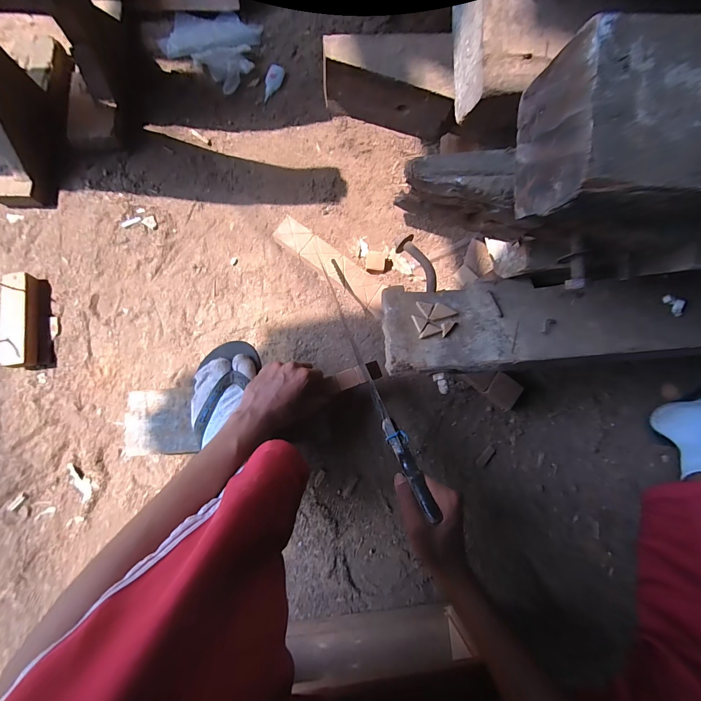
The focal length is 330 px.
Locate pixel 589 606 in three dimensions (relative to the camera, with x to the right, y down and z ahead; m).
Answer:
(0.443, 0.474, 0.607)

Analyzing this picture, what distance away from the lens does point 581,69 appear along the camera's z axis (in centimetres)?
19.7

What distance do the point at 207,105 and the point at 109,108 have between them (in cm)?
18.5

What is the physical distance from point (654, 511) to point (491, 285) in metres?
0.483

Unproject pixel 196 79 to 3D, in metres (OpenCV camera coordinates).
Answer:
(-0.334, -0.587, 0.709)

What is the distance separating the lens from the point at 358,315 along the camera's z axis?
65.8cm

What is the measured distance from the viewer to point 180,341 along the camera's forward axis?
62.8 centimetres

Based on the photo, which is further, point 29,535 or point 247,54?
point 247,54

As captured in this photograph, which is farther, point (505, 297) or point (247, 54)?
point (247, 54)

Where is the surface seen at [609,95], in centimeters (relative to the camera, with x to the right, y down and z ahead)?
(15.0, -14.8, 19.0)

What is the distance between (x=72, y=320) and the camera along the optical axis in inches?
24.03

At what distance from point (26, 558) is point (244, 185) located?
781 mm

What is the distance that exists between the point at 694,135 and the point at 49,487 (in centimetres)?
90.7

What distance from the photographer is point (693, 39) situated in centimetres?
19.2

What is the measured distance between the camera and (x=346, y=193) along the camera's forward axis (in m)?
0.691

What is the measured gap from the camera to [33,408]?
583 millimetres

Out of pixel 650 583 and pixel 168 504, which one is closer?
pixel 168 504

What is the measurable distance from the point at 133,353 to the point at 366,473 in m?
0.495

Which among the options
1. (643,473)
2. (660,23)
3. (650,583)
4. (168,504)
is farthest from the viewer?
(643,473)

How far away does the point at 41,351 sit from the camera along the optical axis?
0.586 meters

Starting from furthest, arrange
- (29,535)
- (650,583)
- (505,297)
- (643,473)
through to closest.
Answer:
(643,473) → (29,535) → (650,583) → (505,297)

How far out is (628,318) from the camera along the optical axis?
42.4cm

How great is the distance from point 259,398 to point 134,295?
384 millimetres
